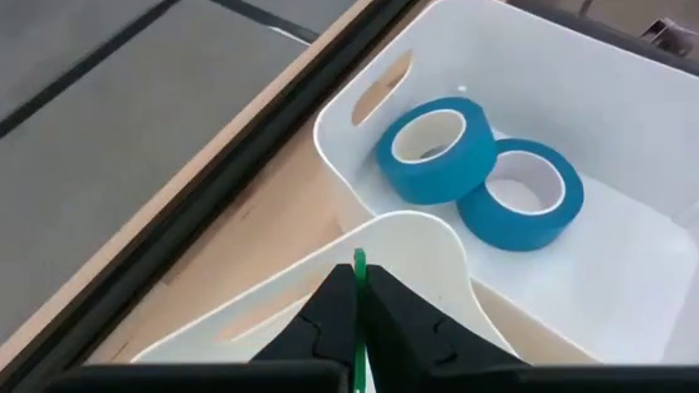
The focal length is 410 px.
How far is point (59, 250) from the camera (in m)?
1.20
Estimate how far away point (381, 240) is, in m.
0.16
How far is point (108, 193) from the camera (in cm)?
128.8
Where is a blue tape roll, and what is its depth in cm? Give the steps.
Position in the image: (435, 151)
Opposite edges: (388, 177), (489, 127)
Span in pixels = sqrt((489 - 388)^2 + (177 - 127)^2) = 113 px
Real span ≈ 5.9 cm
Distance = focal length * real span / span in pixels = 410 * 5.9 / 113 = 21.4 cm
